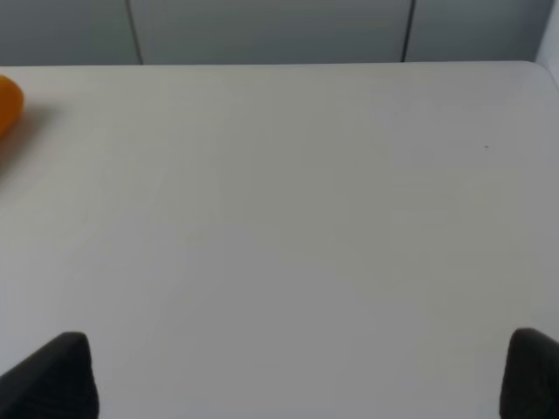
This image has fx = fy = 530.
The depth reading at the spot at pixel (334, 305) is 40.0 centimetres.
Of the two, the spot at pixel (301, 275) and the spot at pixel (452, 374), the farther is the spot at pixel (301, 275).
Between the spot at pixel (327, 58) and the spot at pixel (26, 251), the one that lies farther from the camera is the spot at pixel (327, 58).
